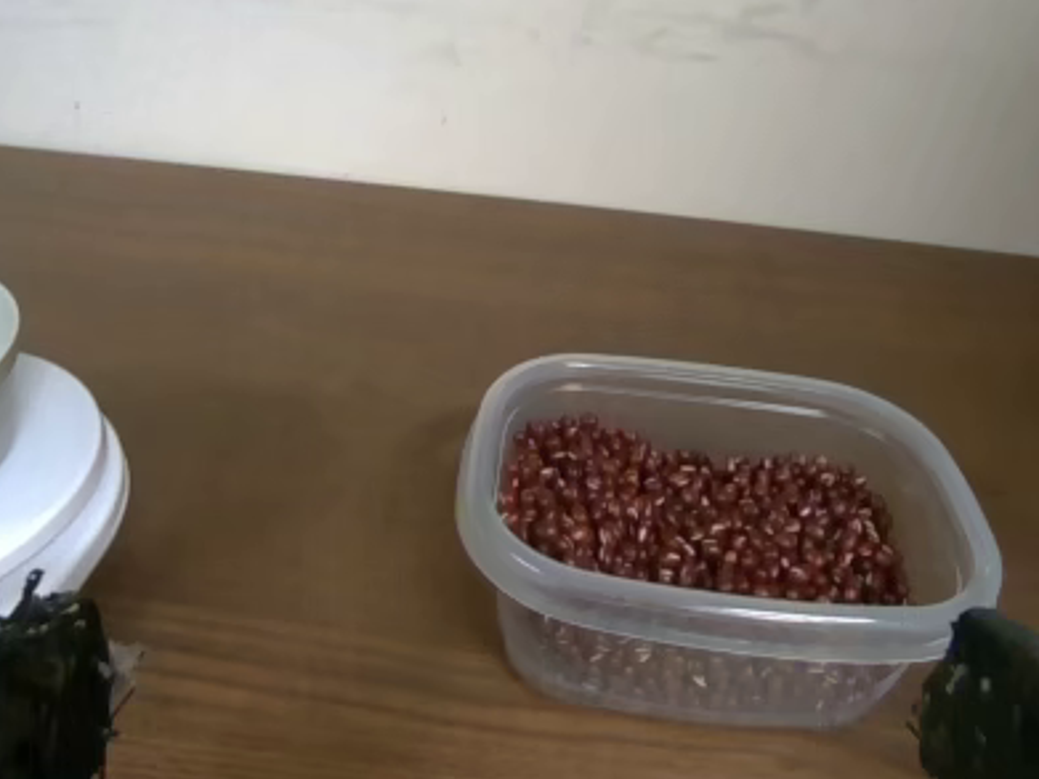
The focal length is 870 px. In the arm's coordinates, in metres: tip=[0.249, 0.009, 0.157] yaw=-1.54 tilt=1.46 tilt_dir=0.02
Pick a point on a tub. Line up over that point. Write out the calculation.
Tub: at (724, 530)
Going straight down, the gripper lands: below the image
Error right in the image ≈ 0.073 m
Error up in the image ≈ 0.150 m
Image right, in the arm's axes = (cos(yaw), sin(yaw)) = (cos(-1.54), sin(-1.54)) = (0.031, -1.000)
Image up, in the arm's axes = (-sin(yaw), cos(yaw)) = (1.000, 0.031)
Move = error right · image right + error up · image up = 0.073 · (0.031, -1.000) + 0.150 · (1.000, 0.031) = (0.152, -0.068) m
Target = tip + move = (0.249, 0.009) + (0.152, -0.068) = (0.401, -0.059) m
Distance to move = √(0.152² + (-0.068)²) = 0.167 m
Already lined up (within 0.02 m)? 0.167 ≥ 0.02, so no
